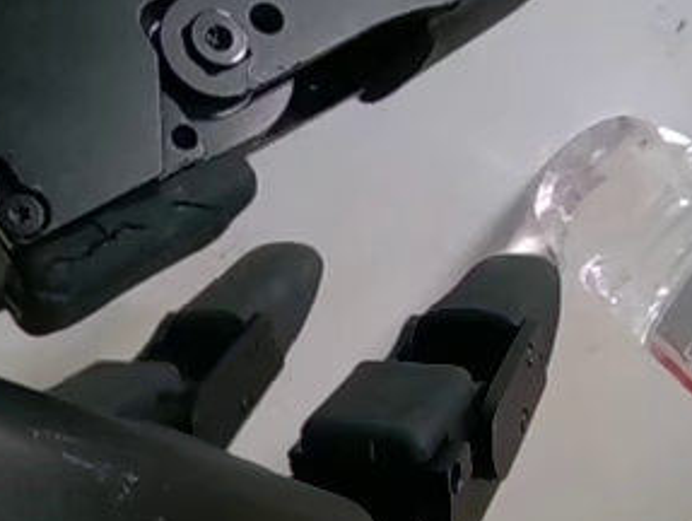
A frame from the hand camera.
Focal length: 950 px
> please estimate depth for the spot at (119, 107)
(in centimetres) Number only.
8.1
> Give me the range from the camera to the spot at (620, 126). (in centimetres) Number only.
32.9
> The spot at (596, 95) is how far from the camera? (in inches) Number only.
12.5
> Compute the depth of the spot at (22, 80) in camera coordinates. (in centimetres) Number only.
7.7
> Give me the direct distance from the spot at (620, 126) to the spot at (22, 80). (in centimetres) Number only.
28.0
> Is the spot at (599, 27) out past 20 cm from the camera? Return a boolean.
True
